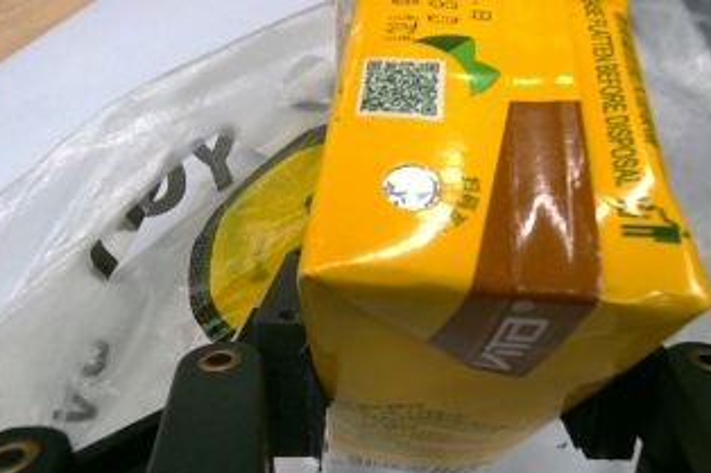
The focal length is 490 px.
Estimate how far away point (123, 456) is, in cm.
6.8
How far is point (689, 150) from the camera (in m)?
0.219
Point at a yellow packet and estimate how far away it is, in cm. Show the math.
Position in the image: (503, 277)
Edge pixels: (309, 233), (687, 233)
Span in the image = 687 - 309 = 378 px
Actual span: about 4.2 cm
Distance = focal length * actual span / span in the image = 490 * 4.2 / 378 = 5.4 cm
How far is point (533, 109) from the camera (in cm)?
6.2
